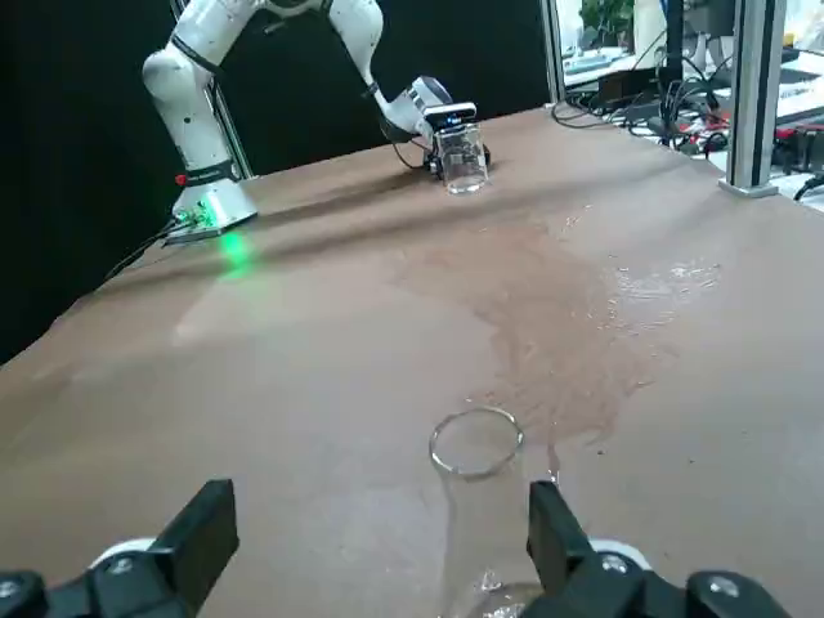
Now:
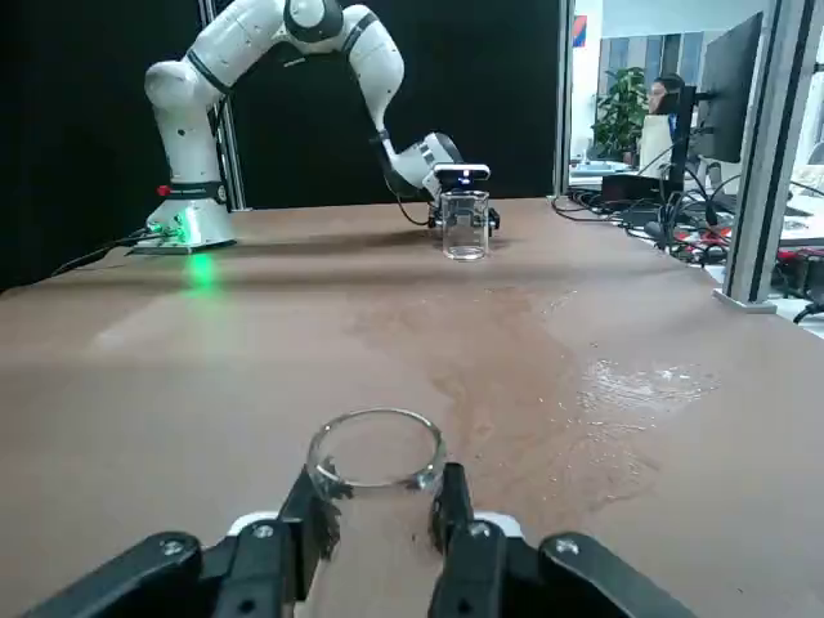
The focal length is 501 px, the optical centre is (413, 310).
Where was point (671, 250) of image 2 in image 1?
[675, 144]
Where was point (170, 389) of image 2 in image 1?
[257, 362]
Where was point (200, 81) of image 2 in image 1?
[192, 66]
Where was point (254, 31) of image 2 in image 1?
[234, 5]
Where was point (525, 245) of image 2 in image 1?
[530, 164]
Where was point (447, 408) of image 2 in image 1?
[494, 337]
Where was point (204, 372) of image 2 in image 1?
[278, 342]
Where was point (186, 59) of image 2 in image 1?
[170, 46]
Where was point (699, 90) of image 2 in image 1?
out of view
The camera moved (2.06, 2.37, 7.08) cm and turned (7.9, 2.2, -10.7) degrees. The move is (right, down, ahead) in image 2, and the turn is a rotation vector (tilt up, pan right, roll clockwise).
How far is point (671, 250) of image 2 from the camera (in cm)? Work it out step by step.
Same point in image 1: (675, 144)
Lens distortion: small
With the camera's turn undone = (675, 144) rotated by (-7.9, -2.2, 10.7) degrees = (663, 266)
Disparity in y = 266 - 250 = 16 px
Pixels from centre = 266 - 310 = -44 px
Depth = (focal length * move down - pixels from centre * move ahead) / disparity = (501 * 2.37 - (-44) * 7.08) / 16 = (1187.37 - (-311.52)) / 16 = 1498.89 / 16 = 93.7 cm
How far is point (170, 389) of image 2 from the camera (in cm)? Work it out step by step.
Same point in image 1: (257, 362)
Lens distortion: small
With the camera's turn undone = (257, 362) rotated by (-7.9, -2.2, 10.7) degrees = (219, 401)
Disparity in x = 219 - 170 = 49 px
Pixels from centre = 219 - 413 = -194 px
Depth = (focal length * move right - pixels from centre * move ahead) / disparity = (501 * 2.06 - (-194) * 7.08) / 49 = (1032.06 - (-1373.52)) / 49 = 2405.58 / 49 = 49.1 cm
